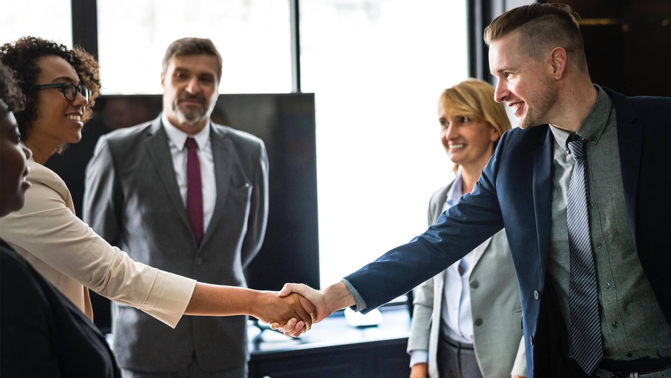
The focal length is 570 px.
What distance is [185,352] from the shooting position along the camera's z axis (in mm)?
2570

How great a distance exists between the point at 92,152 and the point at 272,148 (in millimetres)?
920

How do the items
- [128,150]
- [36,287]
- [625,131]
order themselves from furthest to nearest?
[128,150]
[625,131]
[36,287]

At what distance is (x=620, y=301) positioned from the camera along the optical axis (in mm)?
1648

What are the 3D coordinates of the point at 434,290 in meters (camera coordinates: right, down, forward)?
(0.42, 0.43, 2.43)

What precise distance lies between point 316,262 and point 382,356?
25.0 inches

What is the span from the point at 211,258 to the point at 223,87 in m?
1.31

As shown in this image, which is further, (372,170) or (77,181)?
(372,170)

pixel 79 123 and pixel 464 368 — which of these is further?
pixel 464 368

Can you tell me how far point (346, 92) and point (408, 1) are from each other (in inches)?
31.3

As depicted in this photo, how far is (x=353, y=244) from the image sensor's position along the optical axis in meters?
3.71

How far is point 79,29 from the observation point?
3281mm

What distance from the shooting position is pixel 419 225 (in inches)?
154

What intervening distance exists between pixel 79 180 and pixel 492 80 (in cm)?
271

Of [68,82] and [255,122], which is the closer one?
[68,82]

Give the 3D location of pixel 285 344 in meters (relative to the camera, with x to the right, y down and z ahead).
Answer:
(-0.27, 0.84, 3.10)

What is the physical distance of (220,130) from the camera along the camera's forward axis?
2930 mm

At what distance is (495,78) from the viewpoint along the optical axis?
12.9ft

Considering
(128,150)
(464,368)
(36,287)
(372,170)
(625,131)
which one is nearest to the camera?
(36,287)

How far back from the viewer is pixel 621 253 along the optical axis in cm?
166

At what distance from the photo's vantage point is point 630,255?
5.40ft

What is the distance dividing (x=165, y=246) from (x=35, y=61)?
1.03 meters

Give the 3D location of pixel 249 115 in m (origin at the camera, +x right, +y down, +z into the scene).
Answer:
(-0.47, -0.40, 3.13)
